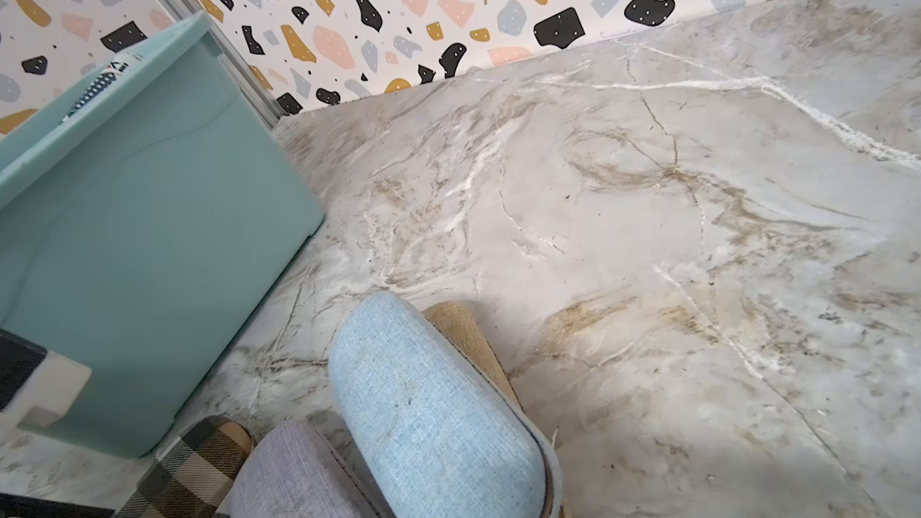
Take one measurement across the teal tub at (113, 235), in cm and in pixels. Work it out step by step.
True size ≈ 28.2 cm
Opposite edges: (19, 126), (207, 371)
Apparent size = √((207 − 19)² + (371 − 126)²) = 309 px
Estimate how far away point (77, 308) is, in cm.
29.0
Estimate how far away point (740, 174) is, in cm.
27.5
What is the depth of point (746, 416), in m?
0.20
